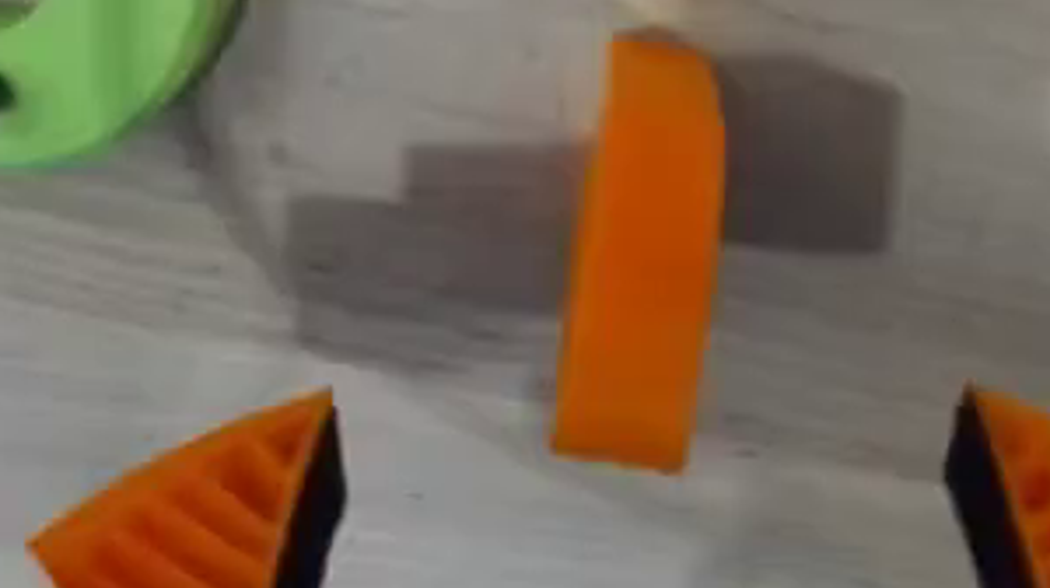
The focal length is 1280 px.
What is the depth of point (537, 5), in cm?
23.8
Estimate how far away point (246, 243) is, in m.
0.260
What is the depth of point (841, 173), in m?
0.253
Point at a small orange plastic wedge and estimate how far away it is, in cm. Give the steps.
Pixel: (649, 239)
Edge pixels: (575, 242), (714, 260)
Apparent size = √((714 - 575)² + (260 - 242)²) = 140 px
Actual size ≈ 2.0 cm
Depth = focal length × actual size / apparent size = 1280 × 2.0 / 140 = 18.3 cm
